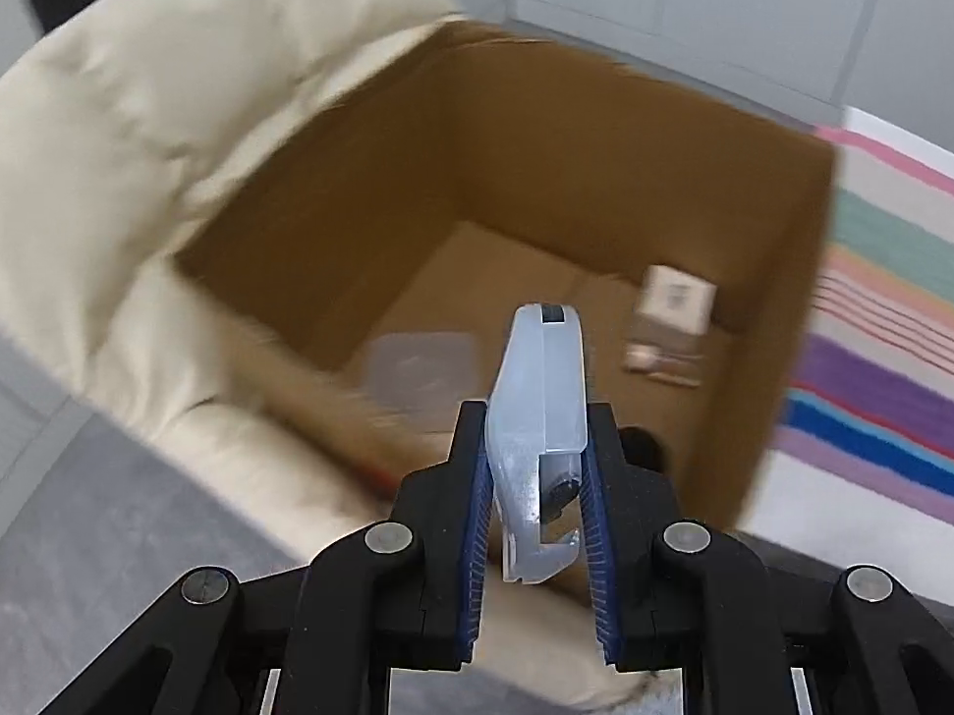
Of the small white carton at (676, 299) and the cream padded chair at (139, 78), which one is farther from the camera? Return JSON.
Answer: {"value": "small white carton"}
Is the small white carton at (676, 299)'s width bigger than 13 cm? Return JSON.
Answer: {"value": false}
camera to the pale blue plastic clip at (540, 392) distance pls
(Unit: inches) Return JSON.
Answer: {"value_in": 4.1}
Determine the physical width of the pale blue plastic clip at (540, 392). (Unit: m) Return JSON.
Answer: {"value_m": 0.018}
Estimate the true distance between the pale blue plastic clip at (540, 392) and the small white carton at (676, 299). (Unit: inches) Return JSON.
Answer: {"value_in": 15.1}
